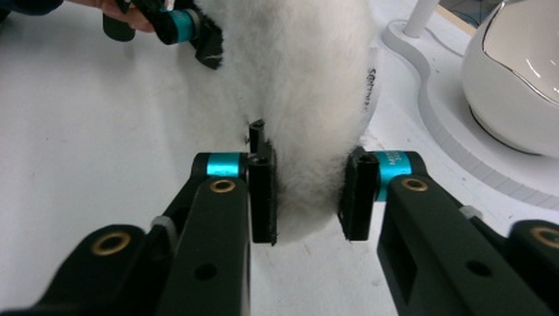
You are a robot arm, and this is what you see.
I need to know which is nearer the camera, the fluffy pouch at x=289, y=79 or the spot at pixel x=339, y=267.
The fluffy pouch at x=289, y=79
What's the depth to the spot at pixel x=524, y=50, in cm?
Approx. 24cm
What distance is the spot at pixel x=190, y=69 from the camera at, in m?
Approx. 0.26m
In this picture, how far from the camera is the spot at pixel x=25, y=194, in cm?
Approx. 17cm
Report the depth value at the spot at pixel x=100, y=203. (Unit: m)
Approx. 0.17m
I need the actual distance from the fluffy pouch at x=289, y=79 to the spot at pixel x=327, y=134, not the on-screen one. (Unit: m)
Approx. 0.02m
